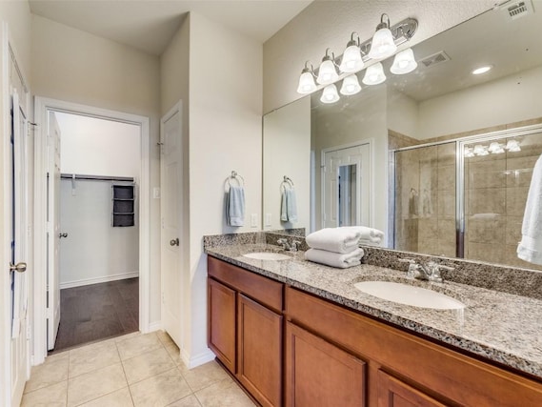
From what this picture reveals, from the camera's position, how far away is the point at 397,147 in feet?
5.00

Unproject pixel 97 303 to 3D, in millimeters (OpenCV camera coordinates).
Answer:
(-2028, 1167, 2990)

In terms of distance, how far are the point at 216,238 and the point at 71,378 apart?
135 centimetres

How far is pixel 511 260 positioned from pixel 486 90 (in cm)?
75

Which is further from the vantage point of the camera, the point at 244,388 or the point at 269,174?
the point at 269,174

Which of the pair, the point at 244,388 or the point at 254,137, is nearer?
the point at 244,388

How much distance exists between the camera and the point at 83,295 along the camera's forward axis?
3.24 m

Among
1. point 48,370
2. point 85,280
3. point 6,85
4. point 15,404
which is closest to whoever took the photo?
point 6,85

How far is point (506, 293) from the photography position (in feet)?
3.47

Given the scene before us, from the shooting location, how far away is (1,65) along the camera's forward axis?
103 cm

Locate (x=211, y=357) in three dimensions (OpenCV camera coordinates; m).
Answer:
(-0.46, 1.20, 2.03)

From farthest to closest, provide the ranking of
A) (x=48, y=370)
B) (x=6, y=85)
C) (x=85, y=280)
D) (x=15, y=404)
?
(x=85, y=280) → (x=48, y=370) → (x=15, y=404) → (x=6, y=85)

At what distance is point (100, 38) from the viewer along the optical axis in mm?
2224

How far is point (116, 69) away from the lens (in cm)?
231

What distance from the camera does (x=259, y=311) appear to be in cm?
144

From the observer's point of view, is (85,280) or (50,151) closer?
(50,151)

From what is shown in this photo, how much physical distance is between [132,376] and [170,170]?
1.58 metres

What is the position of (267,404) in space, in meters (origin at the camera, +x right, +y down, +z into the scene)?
(-0.02, 1.07, 1.39)

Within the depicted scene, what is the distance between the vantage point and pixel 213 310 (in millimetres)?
1891

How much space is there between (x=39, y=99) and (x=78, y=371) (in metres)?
2.04

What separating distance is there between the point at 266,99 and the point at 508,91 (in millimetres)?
1620

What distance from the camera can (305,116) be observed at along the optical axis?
6.82 ft

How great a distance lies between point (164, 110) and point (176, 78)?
0.37 meters
